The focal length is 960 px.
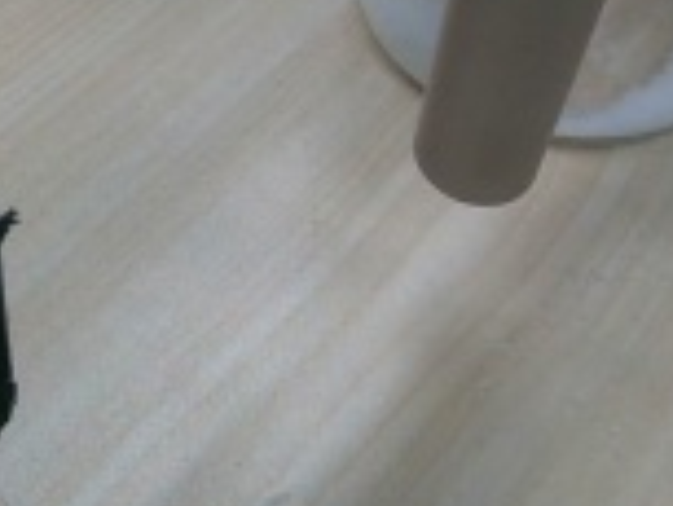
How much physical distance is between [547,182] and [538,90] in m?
0.054

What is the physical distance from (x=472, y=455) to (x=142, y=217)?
0.067 meters

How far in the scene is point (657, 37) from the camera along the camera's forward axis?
0.157 metres

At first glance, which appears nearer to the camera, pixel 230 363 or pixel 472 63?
pixel 472 63

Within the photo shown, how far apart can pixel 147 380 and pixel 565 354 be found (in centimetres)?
6.6

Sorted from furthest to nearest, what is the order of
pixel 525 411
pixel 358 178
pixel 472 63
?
pixel 358 178
pixel 525 411
pixel 472 63

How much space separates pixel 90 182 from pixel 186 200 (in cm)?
1.7

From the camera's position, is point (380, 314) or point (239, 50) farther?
point (239, 50)

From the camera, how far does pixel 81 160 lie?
0.168m

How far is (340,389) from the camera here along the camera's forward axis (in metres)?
0.148

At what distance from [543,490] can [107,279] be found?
0.245 ft

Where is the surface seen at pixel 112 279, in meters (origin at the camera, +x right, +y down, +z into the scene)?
(-0.037, 0.004, 0.155)

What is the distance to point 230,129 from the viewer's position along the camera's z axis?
175 millimetres

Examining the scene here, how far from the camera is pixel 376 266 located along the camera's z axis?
161mm

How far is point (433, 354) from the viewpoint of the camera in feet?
0.502

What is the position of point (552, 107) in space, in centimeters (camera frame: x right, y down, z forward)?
(2.8, -1.9, 12.5)

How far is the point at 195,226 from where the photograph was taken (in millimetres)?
162

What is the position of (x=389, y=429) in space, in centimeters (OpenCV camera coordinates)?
(0.8, 2.6, 14.6)

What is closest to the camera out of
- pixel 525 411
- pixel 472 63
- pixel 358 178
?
pixel 472 63

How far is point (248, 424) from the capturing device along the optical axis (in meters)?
0.144

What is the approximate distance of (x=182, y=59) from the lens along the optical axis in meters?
0.183

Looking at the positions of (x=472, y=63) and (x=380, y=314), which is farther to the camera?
(x=380, y=314)

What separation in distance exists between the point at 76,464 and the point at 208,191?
5.2cm
